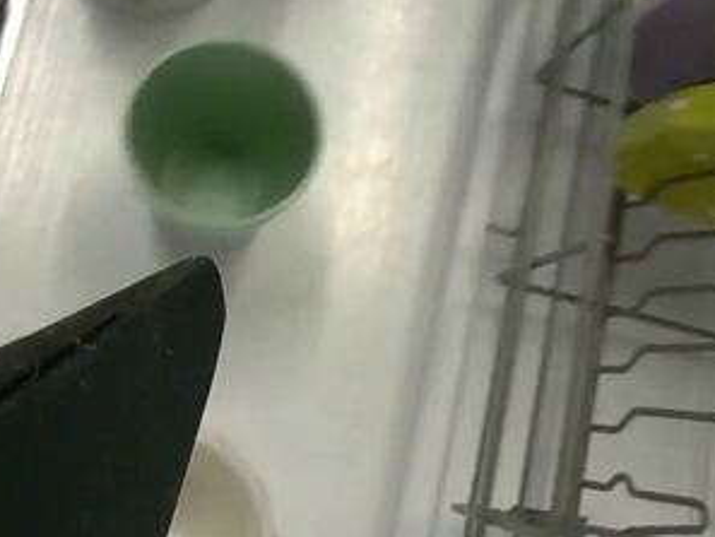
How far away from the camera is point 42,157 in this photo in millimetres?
468

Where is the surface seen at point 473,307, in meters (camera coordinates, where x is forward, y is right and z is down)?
(0.496, 0.061, 0.020)

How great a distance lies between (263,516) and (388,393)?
5.37 inches

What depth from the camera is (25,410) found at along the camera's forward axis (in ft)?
0.334

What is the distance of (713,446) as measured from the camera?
0.499 m

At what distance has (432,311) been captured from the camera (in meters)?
0.492

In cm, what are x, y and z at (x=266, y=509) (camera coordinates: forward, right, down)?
(35.8, -3.1, 8.5)

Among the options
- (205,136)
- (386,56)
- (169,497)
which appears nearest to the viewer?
(169,497)

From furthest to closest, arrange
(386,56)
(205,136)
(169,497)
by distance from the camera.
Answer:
(386,56) → (205,136) → (169,497)

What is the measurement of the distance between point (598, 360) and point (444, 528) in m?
0.113

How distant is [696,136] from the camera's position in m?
0.348

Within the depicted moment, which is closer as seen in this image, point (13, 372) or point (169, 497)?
point (13, 372)

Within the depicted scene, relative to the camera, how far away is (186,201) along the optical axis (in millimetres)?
476

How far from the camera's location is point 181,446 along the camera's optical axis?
0.145 m

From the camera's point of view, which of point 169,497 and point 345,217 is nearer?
point 169,497

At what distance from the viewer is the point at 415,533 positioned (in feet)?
1.562

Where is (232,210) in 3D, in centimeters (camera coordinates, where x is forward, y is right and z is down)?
(47.7, -5.9, -2.9)

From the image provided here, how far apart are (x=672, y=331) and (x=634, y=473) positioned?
78mm

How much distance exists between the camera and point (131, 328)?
12.5 centimetres

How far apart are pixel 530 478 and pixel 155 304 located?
38.4 cm

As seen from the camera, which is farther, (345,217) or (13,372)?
(345,217)

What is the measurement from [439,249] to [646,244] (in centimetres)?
11.6
